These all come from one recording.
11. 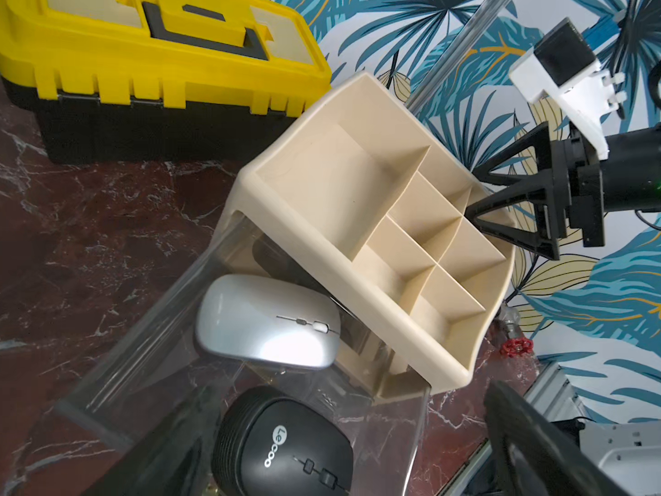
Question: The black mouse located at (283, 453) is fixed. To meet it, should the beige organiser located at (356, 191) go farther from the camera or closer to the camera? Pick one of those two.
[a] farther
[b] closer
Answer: b

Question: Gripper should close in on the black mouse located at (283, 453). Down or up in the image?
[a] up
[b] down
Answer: b

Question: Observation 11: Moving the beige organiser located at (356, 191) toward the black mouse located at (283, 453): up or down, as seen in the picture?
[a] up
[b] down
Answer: b

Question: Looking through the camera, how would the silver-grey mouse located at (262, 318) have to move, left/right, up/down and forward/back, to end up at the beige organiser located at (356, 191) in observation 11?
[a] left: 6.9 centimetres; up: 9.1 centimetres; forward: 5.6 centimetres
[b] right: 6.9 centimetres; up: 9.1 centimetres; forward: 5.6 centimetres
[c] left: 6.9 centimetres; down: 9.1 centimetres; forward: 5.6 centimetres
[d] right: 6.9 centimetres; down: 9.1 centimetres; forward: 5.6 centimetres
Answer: b

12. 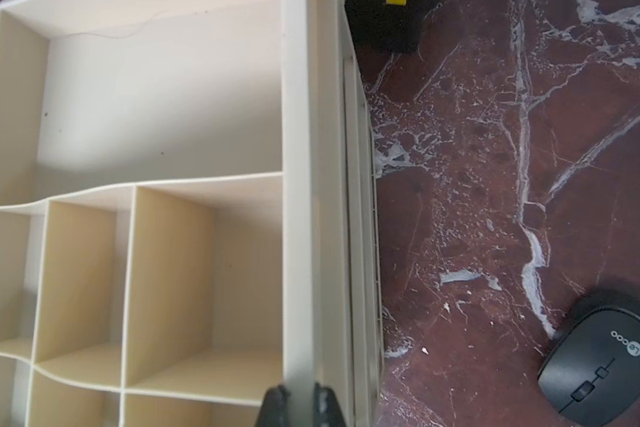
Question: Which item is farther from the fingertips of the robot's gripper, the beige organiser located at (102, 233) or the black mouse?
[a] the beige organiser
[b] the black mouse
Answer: b

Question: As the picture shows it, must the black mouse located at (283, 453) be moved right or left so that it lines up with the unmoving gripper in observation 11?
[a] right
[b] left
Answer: a

